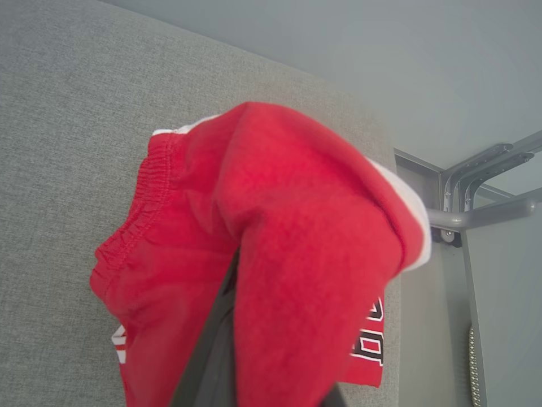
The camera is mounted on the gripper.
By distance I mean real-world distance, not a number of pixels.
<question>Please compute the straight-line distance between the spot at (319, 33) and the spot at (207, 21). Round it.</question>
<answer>~8 inches</answer>
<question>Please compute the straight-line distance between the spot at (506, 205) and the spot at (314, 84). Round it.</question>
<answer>~22 inches</answer>
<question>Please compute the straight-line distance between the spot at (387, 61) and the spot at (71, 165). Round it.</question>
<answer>~22 inches</answer>
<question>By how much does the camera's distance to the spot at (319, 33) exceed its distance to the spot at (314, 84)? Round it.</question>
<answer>~7 inches</answer>
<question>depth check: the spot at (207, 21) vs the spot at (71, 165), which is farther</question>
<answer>the spot at (207, 21)</answer>
